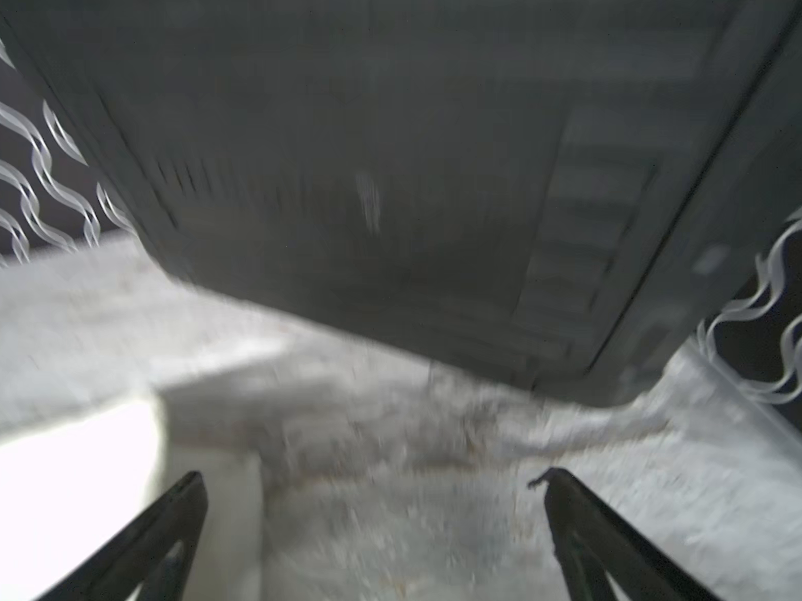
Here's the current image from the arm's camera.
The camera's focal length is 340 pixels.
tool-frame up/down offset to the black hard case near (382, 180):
up by 0.06 meters
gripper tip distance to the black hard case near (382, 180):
0.12 meters
